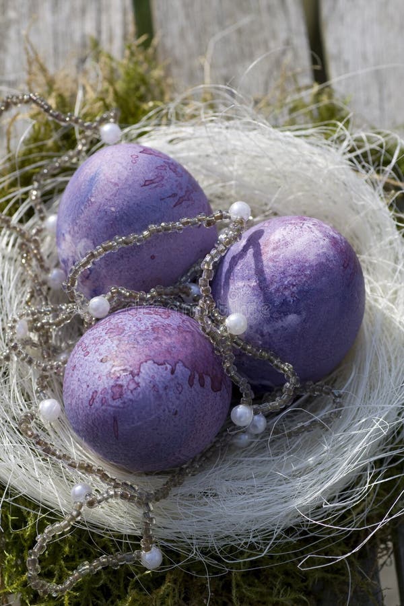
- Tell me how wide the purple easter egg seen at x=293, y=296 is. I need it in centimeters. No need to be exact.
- 4 cm
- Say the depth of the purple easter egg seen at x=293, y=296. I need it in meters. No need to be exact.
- 0.29 m
